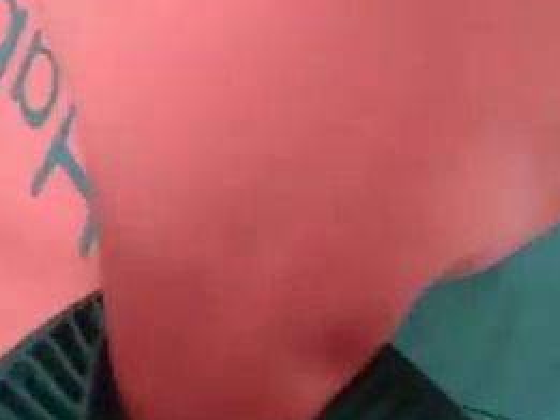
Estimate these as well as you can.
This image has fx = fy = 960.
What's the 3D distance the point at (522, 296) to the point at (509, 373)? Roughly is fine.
Approx. 0.02 metres.

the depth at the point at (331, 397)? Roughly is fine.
Approx. 0.11 metres.

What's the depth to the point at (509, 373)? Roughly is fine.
Approx. 0.23 metres.

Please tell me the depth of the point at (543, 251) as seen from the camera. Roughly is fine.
Approx. 0.23 metres.

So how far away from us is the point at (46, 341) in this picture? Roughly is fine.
Approx. 0.12 metres.

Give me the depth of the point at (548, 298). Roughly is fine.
Approx. 0.23 metres.

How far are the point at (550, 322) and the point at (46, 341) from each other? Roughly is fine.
Approx. 0.15 metres.

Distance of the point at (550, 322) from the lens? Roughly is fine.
Approx. 0.23 metres.

